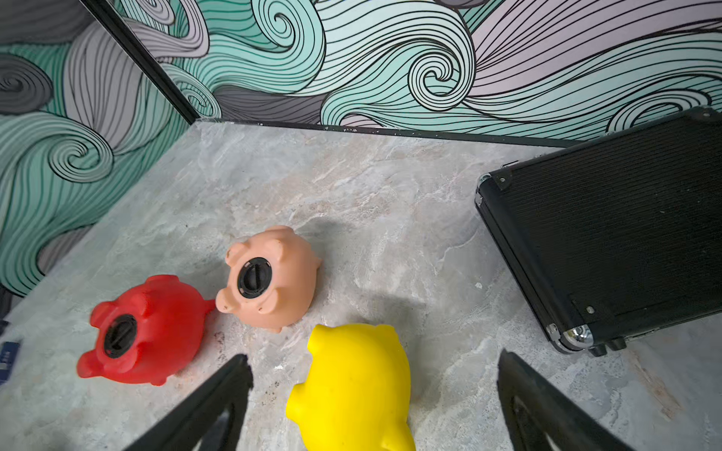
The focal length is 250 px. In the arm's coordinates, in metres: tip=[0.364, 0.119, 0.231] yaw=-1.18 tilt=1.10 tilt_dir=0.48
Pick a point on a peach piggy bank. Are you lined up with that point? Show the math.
Peach piggy bank: at (274, 264)
Where the gripper would land if it went straight down: (400, 397)
Error right in the image ~ -0.135 m
Error up in the image ~ 0.119 m
Image right, in the arm's axes = (cos(yaw), sin(yaw)) = (cos(-1.18), sin(-1.18)) = (0.381, -0.925)
Image up, in the arm's axes = (-sin(yaw), cos(yaw)) = (0.925, 0.381)
Move = error right * image right + error up * image up = -0.135 * (0.381, -0.925) + 0.119 * (0.925, 0.381) = (0.059, 0.170) m
Goal = tip + move = (0.364, 0.119) + (0.059, 0.170) = (0.423, 0.289) m
Distance to move = sqrt(0.059**2 + 0.170**2) = 0.180 m
Lined up (within 0.02 m)? 0.180 >= 0.02, so no
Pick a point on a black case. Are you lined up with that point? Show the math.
Black case: at (602, 217)
Where the gripper would land if it went straight down: (400, 397)
Error right in the image ~ 0.238 m
Error up in the image ~ 0.160 m
Image right, in the arm's axes = (cos(yaw), sin(yaw)) = (cos(-1.18), sin(-1.18)) = (0.381, -0.925)
Image up, in the arm's axes = (-sin(yaw), cos(yaw)) = (0.925, 0.381)
Move = error right * image right + error up * image up = 0.238 * (0.381, -0.925) + 0.160 * (0.925, 0.381) = (0.239, -0.159) m
Goal = tip + move = (0.364, 0.119) + (0.239, -0.159) = (0.603, -0.040) m
Distance to move = sqrt(0.239**2 + (-0.159)**2) = 0.287 m
Lined up (within 0.02 m)? 0.287 >= 0.02, so no
